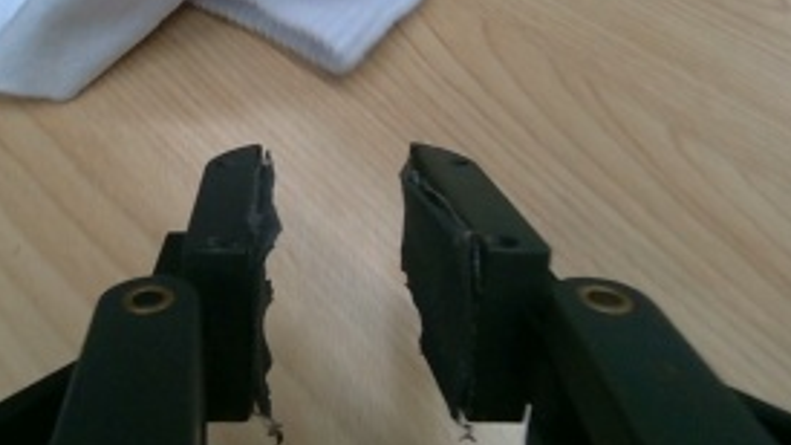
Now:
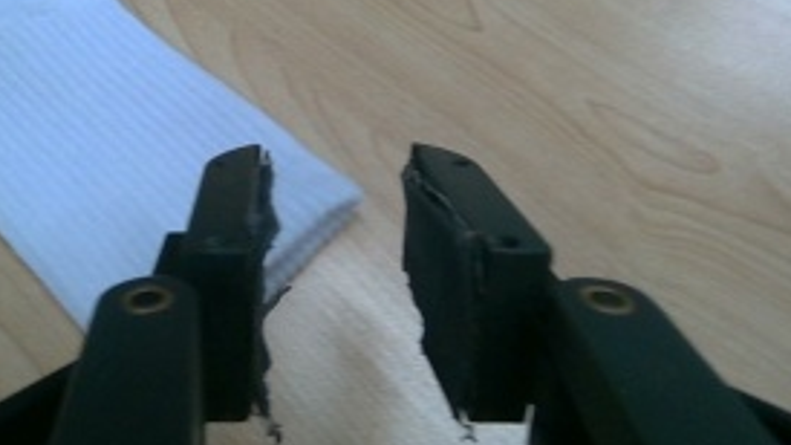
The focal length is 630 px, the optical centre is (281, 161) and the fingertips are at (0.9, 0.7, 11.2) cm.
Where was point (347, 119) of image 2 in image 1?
[638, 115]
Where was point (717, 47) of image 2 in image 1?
out of view
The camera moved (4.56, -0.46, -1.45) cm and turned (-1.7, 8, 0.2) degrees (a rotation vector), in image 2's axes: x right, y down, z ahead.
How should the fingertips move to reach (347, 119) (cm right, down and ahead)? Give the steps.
Same point in image 1: (638, 115)
Lens distortion: small
Corrected for the turn = (638, 115) rotated by (1.7, -8, -0.2) degrees = (530, 99)
Parallax in x = 530 - 347 = 183 px
Pixels from centre = 530 - 281 = 249 px
Depth = (focal length * move right - pixels from centre * move ahead) / parallax = (630 * 4.56 - 249 * (-1.45)) / 183 = (2872.8 - (-361.05)) / 183 = 3233.85 / 183 = 17.7 cm
Right of the camera = (x - centre x) * depth / focal length = (347 - 281) * 17.7 / 630 = 1.9 cm
Down from the camera = (y - centre y) * depth / focal length = (119 - 161) * 17.7 / 630 = -1.2 cm
From the fingertips = (right, down, depth) - fingertips = (1.9, -1.2, 17.7) - (0.9, 0.7, 11.2) = (1.0, -1.9, 6.5) cm
Between the fingers? no
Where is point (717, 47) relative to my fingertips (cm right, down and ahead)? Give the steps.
Same point in image 1: out of view, so can't triangulate
Depth by eye: about 18.3 cm
Right of the camera = (x - centre x) * depth / focal length = (717 - 281) * 18.3 / 630 = 12.7 cm
Down from the camera = (y - centre y) * depth / focal length = (47 - 161) * 18.3 / 630 = -3.3 cm
From the fingertips = (right, down, depth) - fingertips = (12.7, -3.3, 18.3) - (0.9, 0.7, 11.2) = (11.8, -4.0, 7.1) cm
Between the fingers? no
